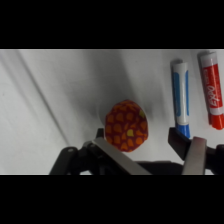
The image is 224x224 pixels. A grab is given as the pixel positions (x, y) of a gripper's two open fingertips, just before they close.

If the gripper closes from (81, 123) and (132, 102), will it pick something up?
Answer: No

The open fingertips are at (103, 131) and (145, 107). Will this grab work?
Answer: Yes

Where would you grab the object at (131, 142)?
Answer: [[100, 133], [151, 113]]

